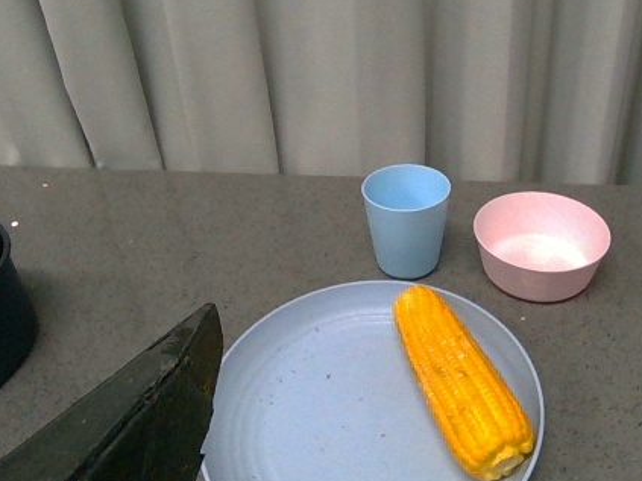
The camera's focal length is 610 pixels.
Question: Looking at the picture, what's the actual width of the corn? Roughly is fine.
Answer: ~5 cm

